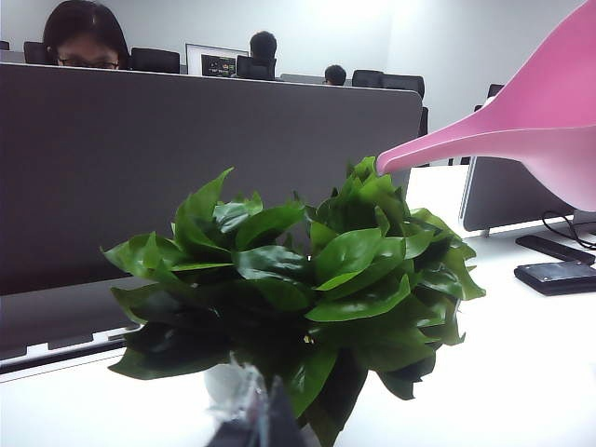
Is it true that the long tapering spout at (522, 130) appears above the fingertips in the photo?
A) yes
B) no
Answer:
A) yes
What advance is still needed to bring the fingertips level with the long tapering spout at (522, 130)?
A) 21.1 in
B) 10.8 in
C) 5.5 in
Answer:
B) 10.8 in
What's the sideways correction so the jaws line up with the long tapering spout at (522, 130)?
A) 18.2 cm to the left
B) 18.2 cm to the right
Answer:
B) 18.2 cm to the right
